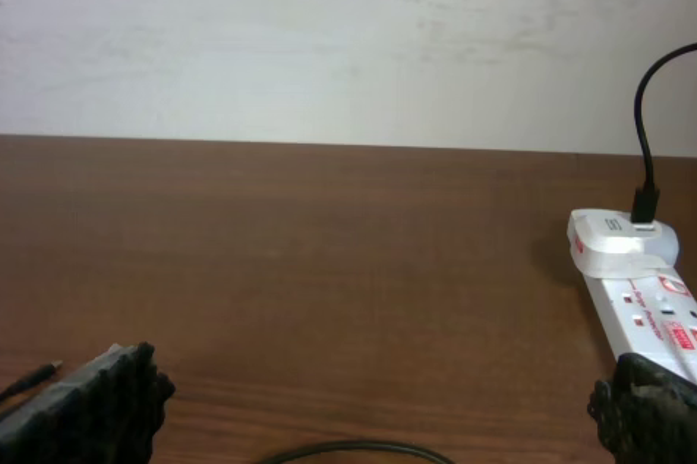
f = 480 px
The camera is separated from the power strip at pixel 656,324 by 31 cm.
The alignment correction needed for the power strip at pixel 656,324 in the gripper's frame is 18 cm to the right and 13 cm down.
